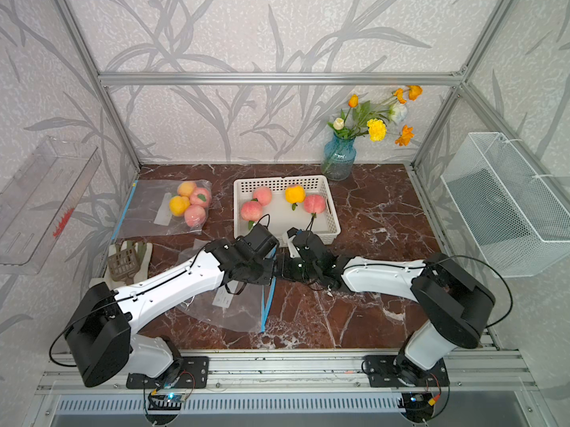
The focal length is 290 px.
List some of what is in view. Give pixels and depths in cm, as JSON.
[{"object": "clear zip-top bag blue zipper", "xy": [154, 207], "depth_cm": 108.7}, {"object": "pink peach", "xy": [250, 210], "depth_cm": 100.0}, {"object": "white plastic fruit basket", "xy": [280, 204], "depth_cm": 110.3}, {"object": "pink peach bottom", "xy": [200, 196], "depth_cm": 104.4}, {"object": "orange yellow artificial flowers", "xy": [359, 119], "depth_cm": 102.5}, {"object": "blue glass vase", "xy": [338, 154], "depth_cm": 110.9}]
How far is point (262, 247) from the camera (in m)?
0.637
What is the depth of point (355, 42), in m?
0.901
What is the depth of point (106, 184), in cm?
106.5
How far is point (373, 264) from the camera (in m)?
0.599
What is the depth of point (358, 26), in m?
0.864
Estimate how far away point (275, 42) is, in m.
0.900
